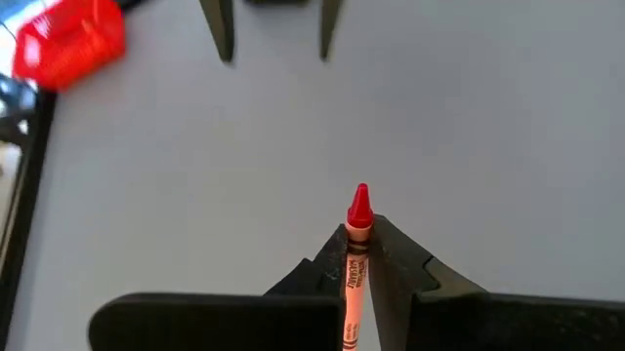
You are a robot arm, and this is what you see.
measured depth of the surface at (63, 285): 33cm
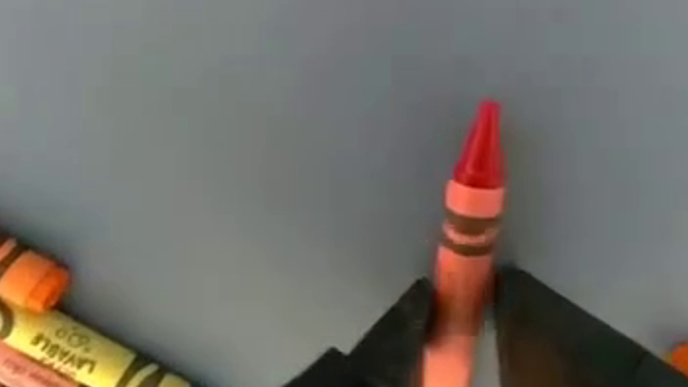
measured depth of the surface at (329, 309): 11cm
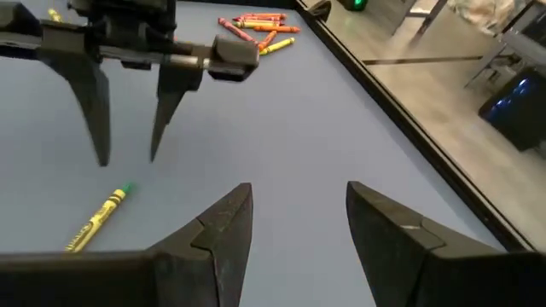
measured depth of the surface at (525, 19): 225cm
